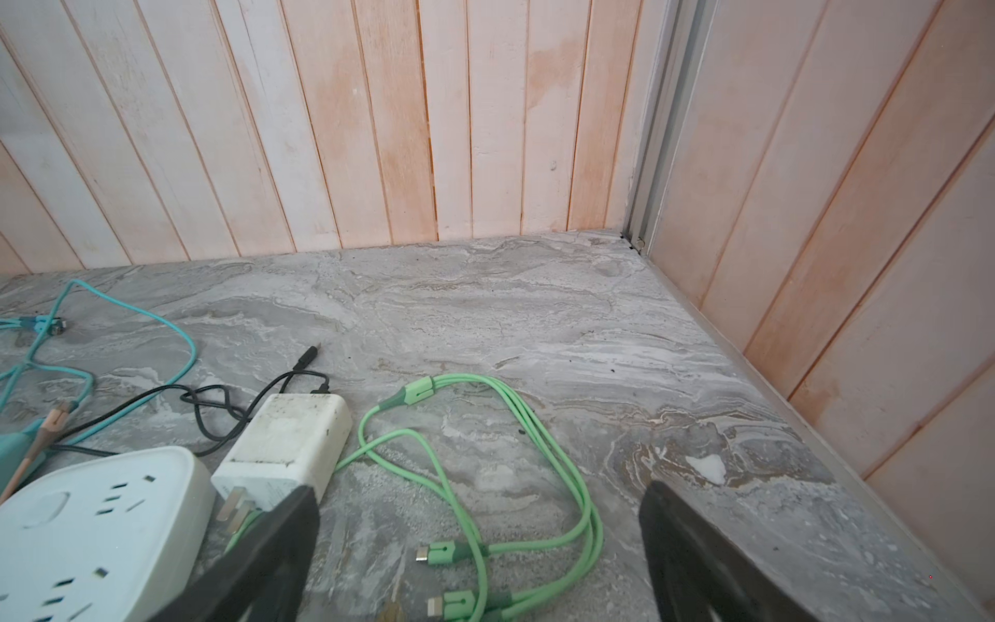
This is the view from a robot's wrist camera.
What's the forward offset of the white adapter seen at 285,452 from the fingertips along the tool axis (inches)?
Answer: 3
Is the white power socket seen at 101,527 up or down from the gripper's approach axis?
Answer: down
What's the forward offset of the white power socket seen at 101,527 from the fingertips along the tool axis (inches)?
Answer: 2
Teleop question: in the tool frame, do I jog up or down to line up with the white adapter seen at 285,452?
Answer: down
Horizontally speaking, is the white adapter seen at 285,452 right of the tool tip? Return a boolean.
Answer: False
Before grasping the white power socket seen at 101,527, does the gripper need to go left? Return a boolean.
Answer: True
